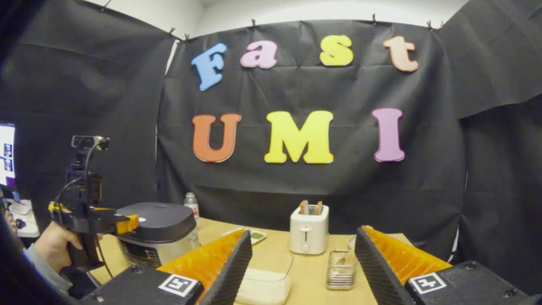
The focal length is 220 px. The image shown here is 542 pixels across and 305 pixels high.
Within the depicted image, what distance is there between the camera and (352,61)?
3.294 ft

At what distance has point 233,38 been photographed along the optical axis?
3.932 feet

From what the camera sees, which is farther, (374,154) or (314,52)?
(314,52)

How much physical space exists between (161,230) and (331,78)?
3.489ft

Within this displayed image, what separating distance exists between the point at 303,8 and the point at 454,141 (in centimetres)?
172.9

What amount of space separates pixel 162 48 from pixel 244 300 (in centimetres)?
159.9

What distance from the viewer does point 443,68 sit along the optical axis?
79.5cm

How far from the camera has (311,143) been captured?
1.043 m

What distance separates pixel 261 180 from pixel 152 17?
1964mm

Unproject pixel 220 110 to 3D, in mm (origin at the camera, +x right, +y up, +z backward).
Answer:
(-301, 270, -1179)

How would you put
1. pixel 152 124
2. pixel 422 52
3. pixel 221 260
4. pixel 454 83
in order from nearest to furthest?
pixel 221 260, pixel 454 83, pixel 422 52, pixel 152 124

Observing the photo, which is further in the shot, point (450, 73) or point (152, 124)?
point (152, 124)

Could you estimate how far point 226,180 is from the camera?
112.4cm

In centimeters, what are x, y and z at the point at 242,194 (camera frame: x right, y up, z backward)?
(-15.6, -24.9, -109.3)

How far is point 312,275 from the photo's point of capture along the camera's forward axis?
499 millimetres

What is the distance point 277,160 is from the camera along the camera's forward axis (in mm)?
1078

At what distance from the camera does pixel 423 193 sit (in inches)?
33.11

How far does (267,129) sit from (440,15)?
1.794 meters

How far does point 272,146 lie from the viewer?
1.094 meters

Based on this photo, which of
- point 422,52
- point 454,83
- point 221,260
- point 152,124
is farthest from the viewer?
point 152,124

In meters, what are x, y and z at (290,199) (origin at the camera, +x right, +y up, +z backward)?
(0.095, -0.272, -1.033)

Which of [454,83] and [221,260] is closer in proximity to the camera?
[221,260]

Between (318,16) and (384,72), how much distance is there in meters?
0.637
